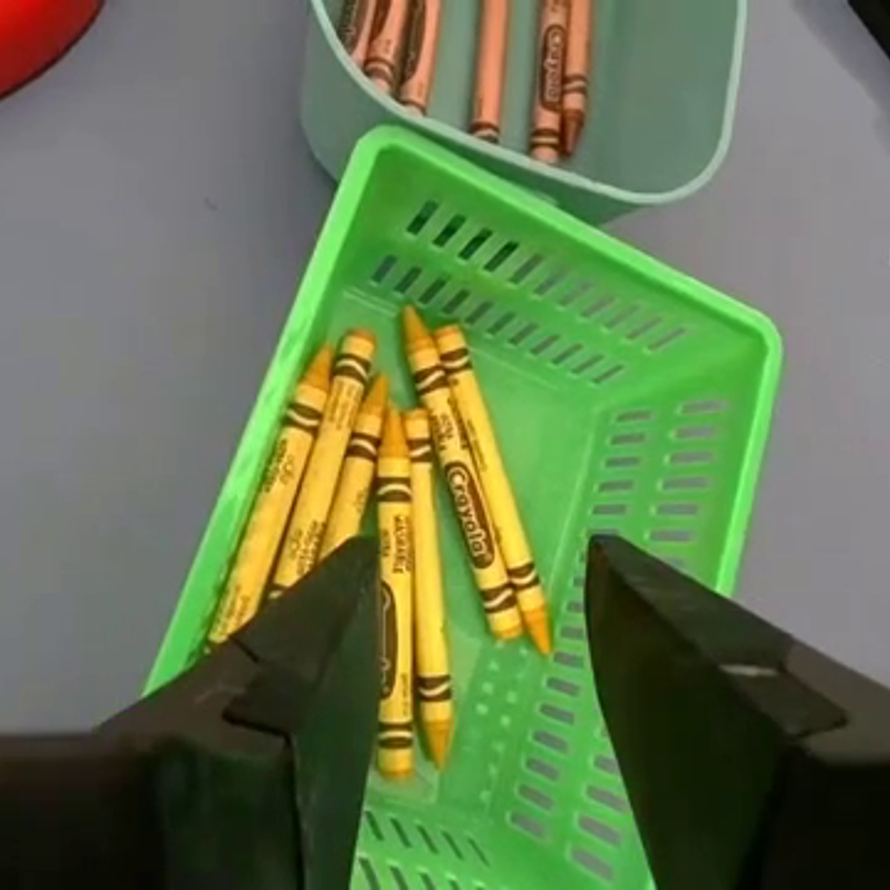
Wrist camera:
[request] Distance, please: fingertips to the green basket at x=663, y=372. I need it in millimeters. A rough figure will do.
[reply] 126mm
